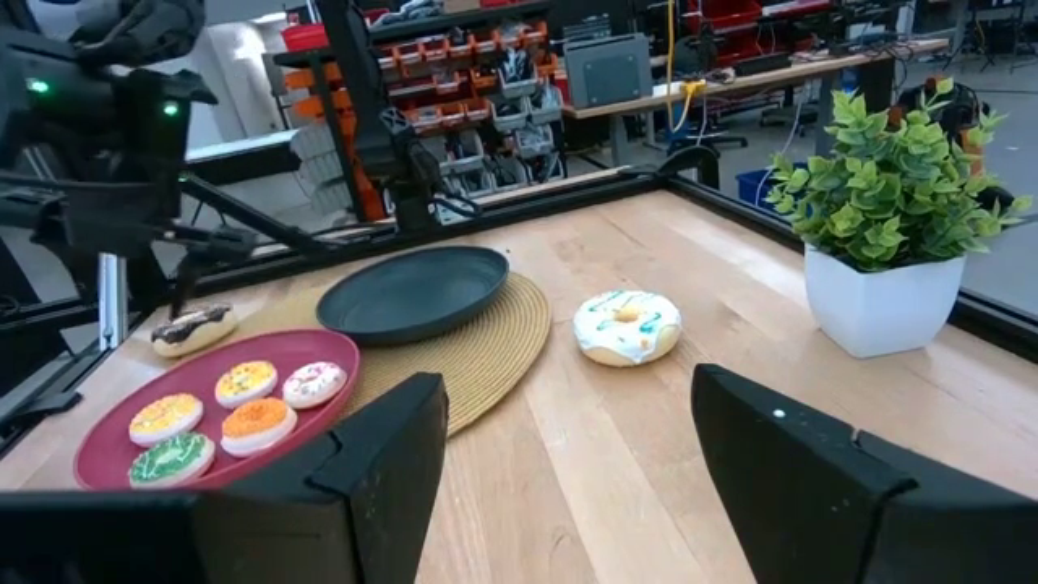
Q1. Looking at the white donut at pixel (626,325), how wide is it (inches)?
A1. about 3.2 in

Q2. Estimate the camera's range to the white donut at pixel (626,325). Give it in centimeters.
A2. about 38.9 cm

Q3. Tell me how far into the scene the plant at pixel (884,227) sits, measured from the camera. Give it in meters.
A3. about 0.305 m

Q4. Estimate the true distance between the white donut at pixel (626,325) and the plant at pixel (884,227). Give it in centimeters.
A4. about 17.0 cm

